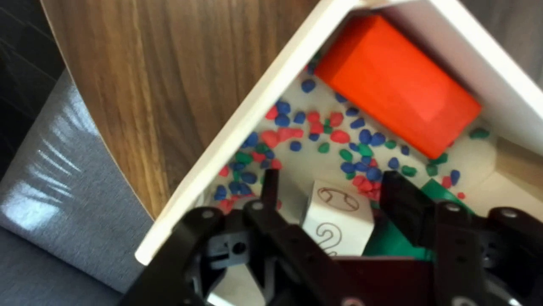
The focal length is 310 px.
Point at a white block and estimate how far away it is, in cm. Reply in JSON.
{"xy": [341, 217], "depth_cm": 15.3}
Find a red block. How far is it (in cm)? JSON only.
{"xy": [398, 84], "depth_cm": 13.3}
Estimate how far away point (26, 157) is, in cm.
87.2
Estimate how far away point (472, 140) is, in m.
0.16
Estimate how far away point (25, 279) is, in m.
0.90
